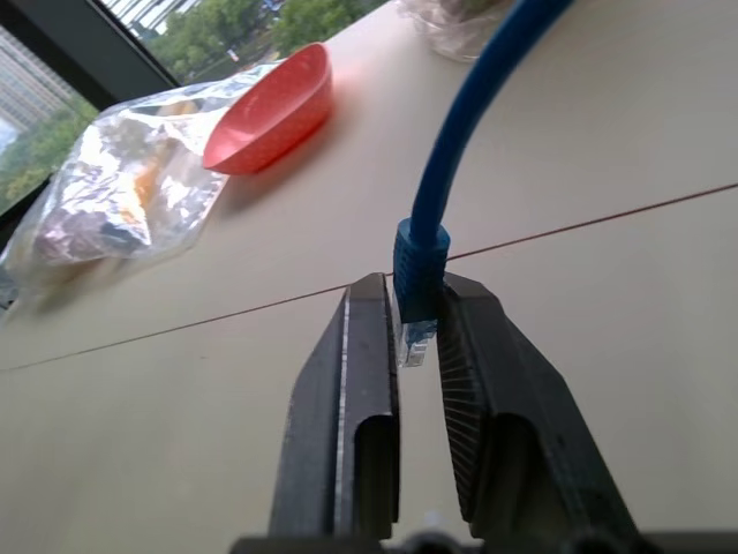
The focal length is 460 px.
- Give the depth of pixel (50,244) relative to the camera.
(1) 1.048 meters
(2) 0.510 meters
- 2
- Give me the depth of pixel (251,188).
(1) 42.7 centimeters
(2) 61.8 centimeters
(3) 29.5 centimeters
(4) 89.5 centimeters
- 1
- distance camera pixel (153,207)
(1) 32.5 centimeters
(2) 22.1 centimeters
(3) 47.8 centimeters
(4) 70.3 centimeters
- 3
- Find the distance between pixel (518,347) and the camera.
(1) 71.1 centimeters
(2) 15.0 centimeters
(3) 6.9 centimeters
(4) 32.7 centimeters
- 3
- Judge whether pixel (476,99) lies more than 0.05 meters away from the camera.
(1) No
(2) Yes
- 2
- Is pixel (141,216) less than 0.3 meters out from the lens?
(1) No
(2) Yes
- 1
